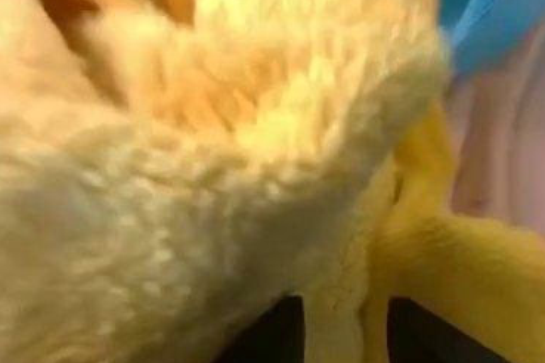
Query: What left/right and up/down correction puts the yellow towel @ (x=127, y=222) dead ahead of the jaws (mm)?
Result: 37 millimeters left, 33 millimeters up
